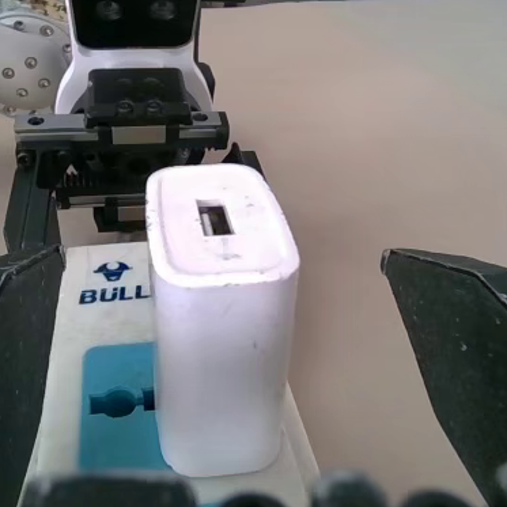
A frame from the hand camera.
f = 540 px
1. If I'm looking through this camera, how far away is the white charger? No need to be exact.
The white charger sits about 10 cm away.
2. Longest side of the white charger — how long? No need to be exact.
7 cm, roughly.
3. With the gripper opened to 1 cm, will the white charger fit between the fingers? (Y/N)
N.
